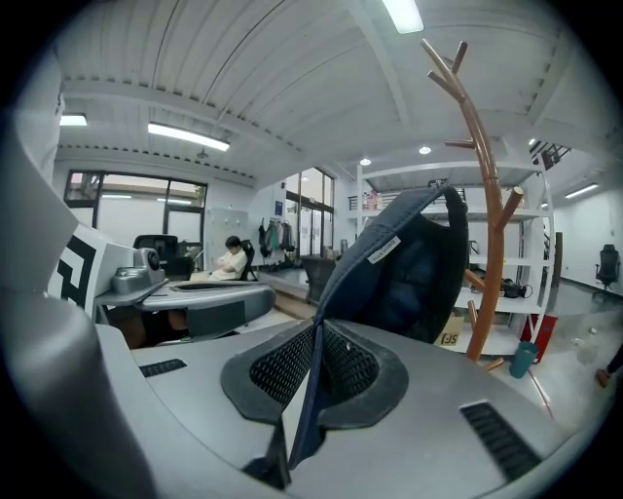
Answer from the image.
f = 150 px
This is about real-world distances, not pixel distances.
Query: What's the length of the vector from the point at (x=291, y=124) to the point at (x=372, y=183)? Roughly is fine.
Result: Around 1.5 metres.
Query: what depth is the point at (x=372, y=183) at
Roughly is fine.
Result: About 1.6 metres from the camera.
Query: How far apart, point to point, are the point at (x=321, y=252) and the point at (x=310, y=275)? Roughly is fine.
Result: About 4.7 metres.
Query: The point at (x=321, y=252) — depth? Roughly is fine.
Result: I'd say 6.4 metres.
